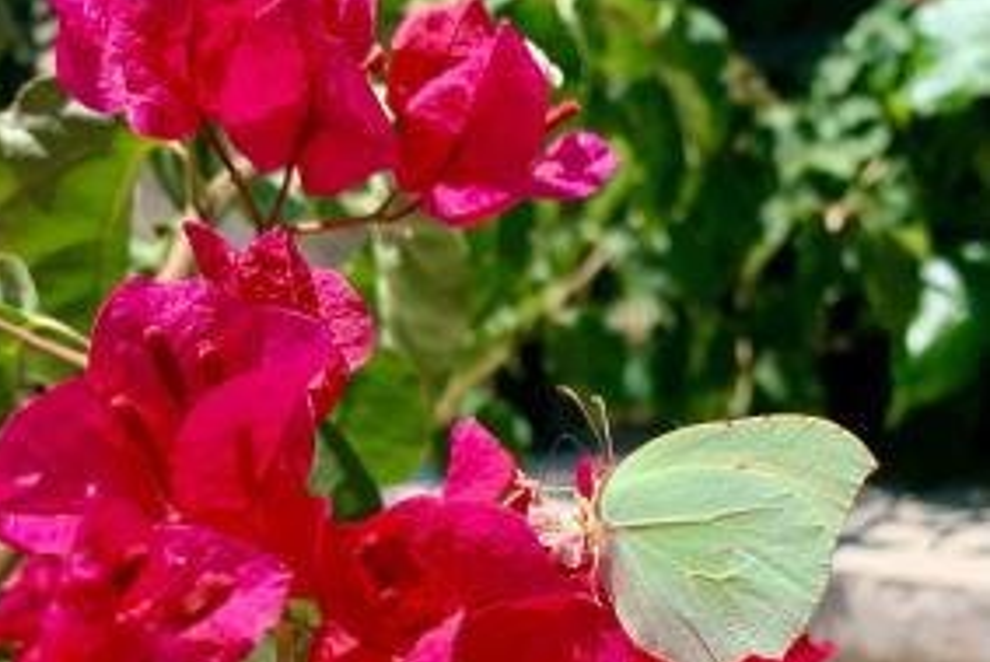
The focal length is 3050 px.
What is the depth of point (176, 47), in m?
0.35
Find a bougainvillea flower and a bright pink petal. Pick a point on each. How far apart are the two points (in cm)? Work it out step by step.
Bougainvillea flower: pixel (225, 43), depth ≈ 34.6 cm
Bright pink petal: pixel (267, 89), depth ≈ 34.9 cm
Gap across the image ≈ 0.6 cm
Depth gap = 34.9 − 34.6 = 0.3 cm
Total distance = √(gap across the image² + depth gap²) = √(0.6² + 0.3²) = 0.7 cm
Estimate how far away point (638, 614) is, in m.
0.33
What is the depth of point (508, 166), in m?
0.37
